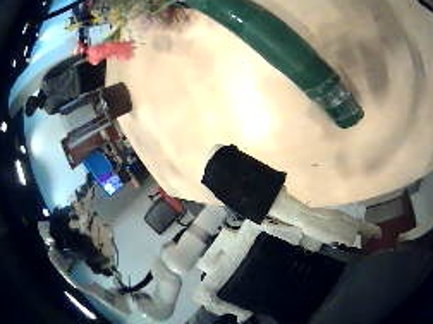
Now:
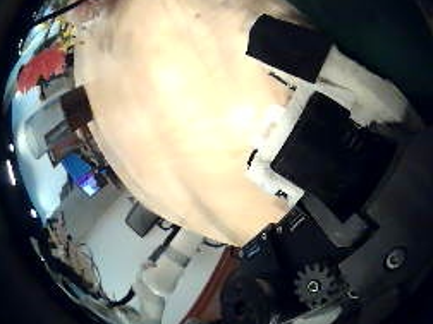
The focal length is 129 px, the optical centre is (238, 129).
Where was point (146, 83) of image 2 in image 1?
[207, 69]
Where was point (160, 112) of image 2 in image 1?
[215, 85]
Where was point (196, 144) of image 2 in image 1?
[236, 100]
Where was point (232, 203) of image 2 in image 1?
[255, 141]
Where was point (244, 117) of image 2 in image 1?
[260, 80]
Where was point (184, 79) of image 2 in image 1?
[232, 66]
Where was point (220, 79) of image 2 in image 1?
[249, 65]
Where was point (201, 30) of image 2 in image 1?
[240, 45]
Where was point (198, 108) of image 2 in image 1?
[238, 79]
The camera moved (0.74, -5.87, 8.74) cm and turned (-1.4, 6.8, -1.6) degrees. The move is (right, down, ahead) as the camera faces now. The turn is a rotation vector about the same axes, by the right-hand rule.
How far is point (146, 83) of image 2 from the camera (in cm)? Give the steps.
Match in image 1: (207, 69)
Lens distortion: too large to triangulate
Estimated depth ≈ 8.5 cm
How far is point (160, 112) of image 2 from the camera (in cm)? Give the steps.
Match in image 1: (215, 85)
Lens distortion: too large to triangulate
Estimated depth ≈ 9.4 cm
